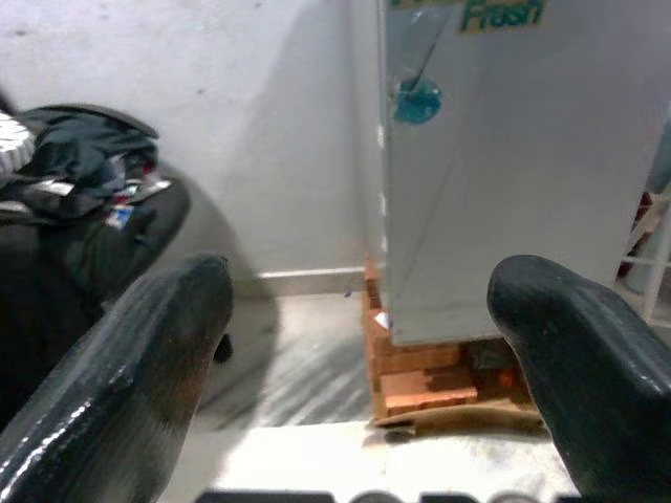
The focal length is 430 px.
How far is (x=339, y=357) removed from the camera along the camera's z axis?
3.623 ft

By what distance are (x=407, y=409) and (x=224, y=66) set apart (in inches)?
34.32

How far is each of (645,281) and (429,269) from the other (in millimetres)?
503

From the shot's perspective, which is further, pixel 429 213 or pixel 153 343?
pixel 429 213

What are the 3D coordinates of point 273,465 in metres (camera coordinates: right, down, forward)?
(-0.134, 0.444, 0.877)

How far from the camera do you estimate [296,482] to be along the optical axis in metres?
0.847

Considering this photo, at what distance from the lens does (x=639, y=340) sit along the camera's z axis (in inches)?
2.57

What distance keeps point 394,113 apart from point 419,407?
608 millimetres

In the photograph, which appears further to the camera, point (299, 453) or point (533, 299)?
point (299, 453)

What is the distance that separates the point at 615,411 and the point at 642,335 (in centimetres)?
1.2

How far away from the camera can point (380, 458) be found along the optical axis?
2.872 ft

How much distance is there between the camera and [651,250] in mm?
864

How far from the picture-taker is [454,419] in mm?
906

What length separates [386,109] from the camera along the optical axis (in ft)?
2.037

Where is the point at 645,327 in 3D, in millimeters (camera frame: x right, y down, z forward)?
(48, 12, 67)

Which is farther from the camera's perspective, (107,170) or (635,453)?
(107,170)

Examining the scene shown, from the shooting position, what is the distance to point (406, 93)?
1.981 feet

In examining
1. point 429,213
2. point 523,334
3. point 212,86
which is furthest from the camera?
point 212,86

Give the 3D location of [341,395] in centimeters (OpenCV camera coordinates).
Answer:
(0.7, 34.4, 100.9)

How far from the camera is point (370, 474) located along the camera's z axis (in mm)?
848

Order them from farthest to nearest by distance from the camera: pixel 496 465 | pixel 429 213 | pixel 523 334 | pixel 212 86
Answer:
pixel 212 86
pixel 496 465
pixel 429 213
pixel 523 334

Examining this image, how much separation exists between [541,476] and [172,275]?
957 mm

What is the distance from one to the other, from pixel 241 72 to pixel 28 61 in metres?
0.498
